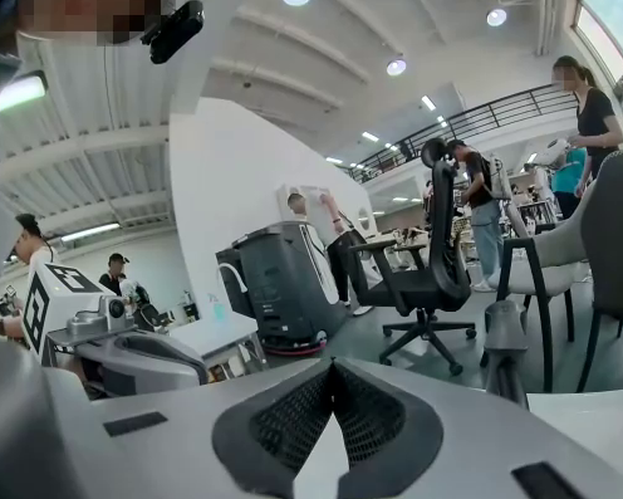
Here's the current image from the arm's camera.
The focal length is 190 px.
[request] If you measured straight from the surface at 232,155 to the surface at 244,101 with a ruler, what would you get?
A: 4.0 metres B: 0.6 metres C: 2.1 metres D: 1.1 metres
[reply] A: 4.0 metres
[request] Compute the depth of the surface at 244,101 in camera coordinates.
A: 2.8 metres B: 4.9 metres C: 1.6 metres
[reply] B: 4.9 metres
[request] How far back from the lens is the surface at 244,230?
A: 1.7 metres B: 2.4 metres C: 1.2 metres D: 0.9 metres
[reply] B: 2.4 metres
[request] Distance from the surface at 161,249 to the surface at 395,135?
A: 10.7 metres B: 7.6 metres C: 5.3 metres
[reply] B: 7.6 metres
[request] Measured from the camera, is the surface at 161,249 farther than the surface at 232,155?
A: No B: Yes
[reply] B: Yes
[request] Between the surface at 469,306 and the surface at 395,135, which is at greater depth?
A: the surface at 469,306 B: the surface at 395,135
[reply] B: the surface at 395,135
